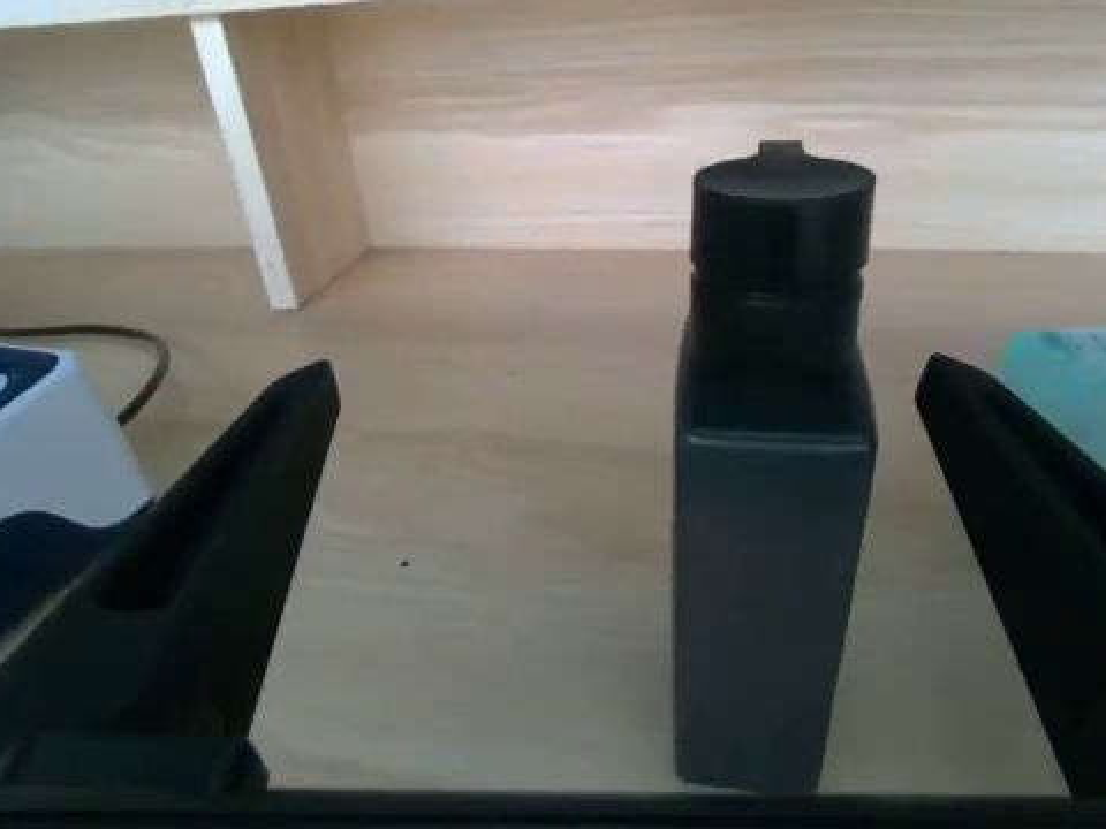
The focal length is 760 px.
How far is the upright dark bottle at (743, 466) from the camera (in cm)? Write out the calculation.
Real size ≈ 3.2 cm
Edges: (673, 466), (874, 466)
Size in the image = 874 - 673 = 201 px
Distance from the camera = focal length × real size / size in the image = 760 × 3.2 / 201 = 12.1 cm
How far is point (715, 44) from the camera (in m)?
0.417
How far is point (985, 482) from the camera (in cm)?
10.4
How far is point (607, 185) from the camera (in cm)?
46.3
